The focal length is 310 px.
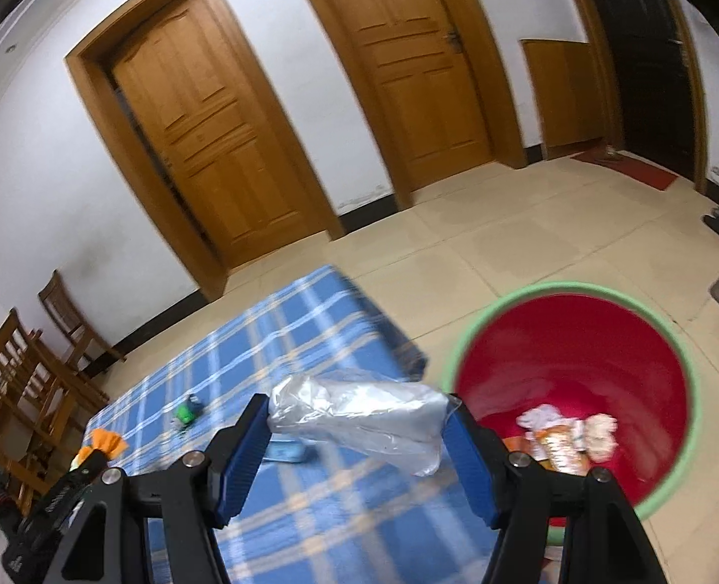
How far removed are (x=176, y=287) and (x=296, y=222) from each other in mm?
909

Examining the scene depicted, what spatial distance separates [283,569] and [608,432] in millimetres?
410

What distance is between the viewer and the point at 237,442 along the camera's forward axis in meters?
0.076

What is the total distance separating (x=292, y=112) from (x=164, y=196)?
93.8 cm

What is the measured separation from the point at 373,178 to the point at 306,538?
5.668 ft

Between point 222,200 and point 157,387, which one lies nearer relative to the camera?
point 157,387

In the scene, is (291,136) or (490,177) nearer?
(291,136)

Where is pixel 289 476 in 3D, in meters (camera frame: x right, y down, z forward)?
(-0.054, 0.141, 0.201)

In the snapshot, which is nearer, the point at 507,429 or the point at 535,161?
the point at 507,429

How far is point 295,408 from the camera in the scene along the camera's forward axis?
0.100 m

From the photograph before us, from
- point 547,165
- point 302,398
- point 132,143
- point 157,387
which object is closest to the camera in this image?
point 302,398

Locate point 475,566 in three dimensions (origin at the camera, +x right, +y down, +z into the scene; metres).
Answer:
(0.066, 0.150, 0.110)

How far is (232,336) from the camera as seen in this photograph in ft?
1.272

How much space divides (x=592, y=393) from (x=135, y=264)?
2205 mm

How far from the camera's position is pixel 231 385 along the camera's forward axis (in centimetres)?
31.0

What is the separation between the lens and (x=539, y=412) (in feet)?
1.188

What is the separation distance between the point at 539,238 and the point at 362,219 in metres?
1.003

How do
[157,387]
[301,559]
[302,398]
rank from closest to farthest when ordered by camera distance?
[302,398] < [301,559] < [157,387]

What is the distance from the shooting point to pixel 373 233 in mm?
1713

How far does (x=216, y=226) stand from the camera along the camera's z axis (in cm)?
192.4

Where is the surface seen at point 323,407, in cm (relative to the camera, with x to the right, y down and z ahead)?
(-1.2, 3.9, 9.9)

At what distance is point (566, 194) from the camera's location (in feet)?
4.415

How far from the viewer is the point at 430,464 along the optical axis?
0.100 meters
